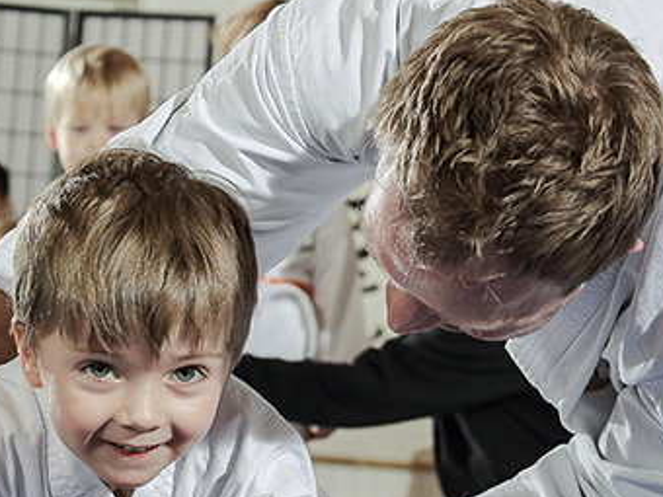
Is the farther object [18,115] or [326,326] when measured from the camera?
[18,115]

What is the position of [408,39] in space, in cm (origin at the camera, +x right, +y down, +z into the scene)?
(7, -19, 114)

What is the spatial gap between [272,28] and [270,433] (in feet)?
1.37

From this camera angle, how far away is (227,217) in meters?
1.18

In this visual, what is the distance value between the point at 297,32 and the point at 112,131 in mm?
1536

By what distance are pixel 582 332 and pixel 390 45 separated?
33 centimetres

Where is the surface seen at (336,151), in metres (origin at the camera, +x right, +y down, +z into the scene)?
(0.01, -0.10, 1.23)

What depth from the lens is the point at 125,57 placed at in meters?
2.66

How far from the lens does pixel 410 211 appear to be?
93 centimetres

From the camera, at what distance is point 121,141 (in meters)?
1.27

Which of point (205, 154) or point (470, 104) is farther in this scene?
point (205, 154)

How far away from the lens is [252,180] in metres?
1.26

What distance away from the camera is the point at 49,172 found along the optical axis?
3.99 metres

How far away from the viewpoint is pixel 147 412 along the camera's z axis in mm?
1106

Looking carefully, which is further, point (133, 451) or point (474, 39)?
point (133, 451)

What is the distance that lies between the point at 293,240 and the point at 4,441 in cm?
37

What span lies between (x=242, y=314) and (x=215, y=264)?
7 cm

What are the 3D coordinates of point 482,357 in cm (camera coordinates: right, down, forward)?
(24, 17, 194)

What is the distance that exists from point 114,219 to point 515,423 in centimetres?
108

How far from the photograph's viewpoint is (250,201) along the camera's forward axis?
1277 millimetres

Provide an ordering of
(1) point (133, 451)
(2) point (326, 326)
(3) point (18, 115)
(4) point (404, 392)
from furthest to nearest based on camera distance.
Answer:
1. (3) point (18, 115)
2. (2) point (326, 326)
3. (4) point (404, 392)
4. (1) point (133, 451)

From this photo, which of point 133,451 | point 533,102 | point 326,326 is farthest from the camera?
point 326,326

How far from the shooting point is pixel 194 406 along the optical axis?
1.14 metres
